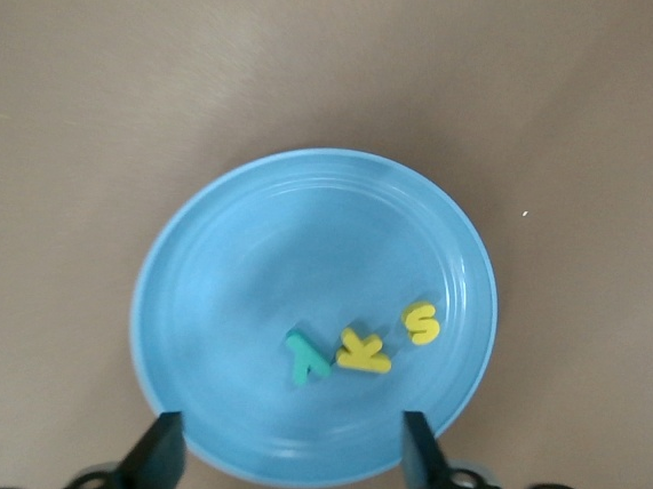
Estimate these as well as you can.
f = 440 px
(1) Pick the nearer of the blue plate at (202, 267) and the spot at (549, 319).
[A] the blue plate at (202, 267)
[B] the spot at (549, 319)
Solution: A
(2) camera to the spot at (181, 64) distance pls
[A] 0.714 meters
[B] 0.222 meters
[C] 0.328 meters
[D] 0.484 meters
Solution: B
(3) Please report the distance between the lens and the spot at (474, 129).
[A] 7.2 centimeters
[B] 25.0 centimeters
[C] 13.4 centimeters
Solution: B
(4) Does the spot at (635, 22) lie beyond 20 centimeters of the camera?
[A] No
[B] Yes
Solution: B
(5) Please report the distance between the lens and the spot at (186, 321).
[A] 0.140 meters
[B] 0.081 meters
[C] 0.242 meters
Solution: C
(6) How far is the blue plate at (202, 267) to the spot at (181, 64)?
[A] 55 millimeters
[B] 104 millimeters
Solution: B
